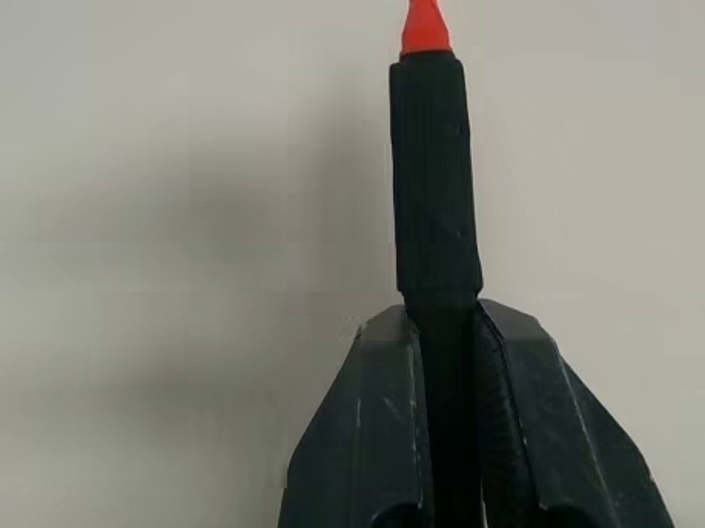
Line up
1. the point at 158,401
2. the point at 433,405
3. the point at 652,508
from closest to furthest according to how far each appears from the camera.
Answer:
the point at 652,508 → the point at 433,405 → the point at 158,401

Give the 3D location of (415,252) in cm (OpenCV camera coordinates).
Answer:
(0.9, -0.2, 9.0)

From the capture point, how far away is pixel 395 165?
0.316 ft

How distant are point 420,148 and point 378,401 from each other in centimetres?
4.3

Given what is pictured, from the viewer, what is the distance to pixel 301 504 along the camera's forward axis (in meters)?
0.060

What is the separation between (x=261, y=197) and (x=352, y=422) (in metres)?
0.096

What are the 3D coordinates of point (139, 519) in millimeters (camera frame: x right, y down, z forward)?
(-42, 50, 119)

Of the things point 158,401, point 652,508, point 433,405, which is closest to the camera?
point 652,508

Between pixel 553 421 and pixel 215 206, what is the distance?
0.111m

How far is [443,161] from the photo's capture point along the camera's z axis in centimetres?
9.3

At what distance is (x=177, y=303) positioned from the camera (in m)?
0.144

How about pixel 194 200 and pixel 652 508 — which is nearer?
pixel 652 508

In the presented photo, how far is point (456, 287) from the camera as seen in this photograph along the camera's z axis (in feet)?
0.287

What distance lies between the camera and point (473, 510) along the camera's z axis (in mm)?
82

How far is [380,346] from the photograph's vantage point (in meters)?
0.079

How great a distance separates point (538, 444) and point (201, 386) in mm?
88

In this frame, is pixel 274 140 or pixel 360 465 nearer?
pixel 360 465

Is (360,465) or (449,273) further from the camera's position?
(449,273)

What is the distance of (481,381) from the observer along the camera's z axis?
0.079m

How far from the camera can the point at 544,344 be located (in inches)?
2.93

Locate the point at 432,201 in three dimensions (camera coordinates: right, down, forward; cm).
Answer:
(1.2, -0.9, 9.1)

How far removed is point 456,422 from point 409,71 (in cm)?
5.5
